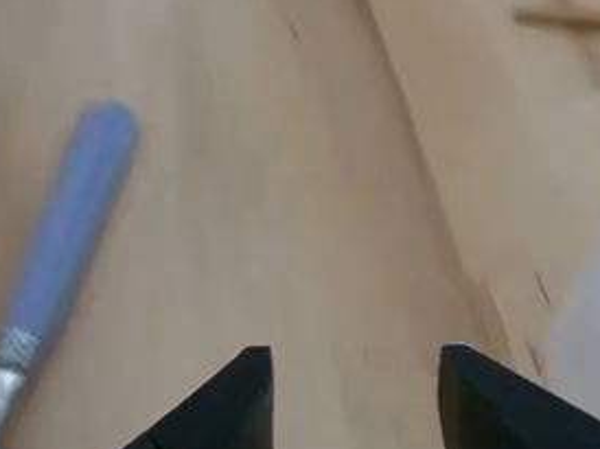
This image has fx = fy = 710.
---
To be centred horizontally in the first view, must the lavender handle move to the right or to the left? right
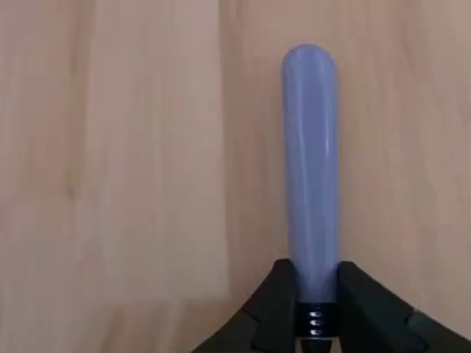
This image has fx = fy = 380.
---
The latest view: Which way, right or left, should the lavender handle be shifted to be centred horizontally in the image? left
